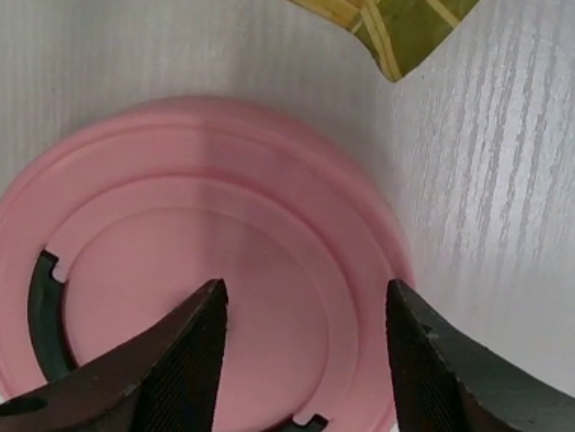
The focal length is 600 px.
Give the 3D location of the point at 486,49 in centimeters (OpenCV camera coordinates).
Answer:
(5.0, -4.2, 14.6)

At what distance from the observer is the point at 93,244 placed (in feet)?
0.52

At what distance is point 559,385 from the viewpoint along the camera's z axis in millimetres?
174

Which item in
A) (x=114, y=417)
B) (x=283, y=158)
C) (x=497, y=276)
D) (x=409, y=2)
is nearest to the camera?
(x=114, y=417)

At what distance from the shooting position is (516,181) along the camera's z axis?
15.6 centimetres

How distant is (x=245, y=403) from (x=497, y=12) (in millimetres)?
124

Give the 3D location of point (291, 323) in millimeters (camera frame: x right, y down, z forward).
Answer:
(1, 29, 159)

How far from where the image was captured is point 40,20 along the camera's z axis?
0.511 ft

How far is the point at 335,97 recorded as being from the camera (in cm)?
15.4

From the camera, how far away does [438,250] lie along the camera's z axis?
6.48 inches

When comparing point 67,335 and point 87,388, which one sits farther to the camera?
point 67,335

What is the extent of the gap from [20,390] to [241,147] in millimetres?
99

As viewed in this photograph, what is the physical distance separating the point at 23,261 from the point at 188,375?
82 mm

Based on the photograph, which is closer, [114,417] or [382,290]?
[114,417]

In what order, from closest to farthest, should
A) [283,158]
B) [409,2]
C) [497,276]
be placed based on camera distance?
[409,2] < [283,158] < [497,276]

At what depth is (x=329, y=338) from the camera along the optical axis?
0.16 metres

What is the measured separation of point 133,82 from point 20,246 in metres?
0.05

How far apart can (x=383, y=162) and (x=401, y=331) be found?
2.12 inches

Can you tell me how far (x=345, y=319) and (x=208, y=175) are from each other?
0.05 metres

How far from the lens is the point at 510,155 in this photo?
15.4 centimetres

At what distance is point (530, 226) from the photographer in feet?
0.52

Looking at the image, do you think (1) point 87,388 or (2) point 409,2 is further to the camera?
(2) point 409,2

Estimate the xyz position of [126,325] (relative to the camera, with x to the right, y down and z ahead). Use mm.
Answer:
(-44, 30, 165)
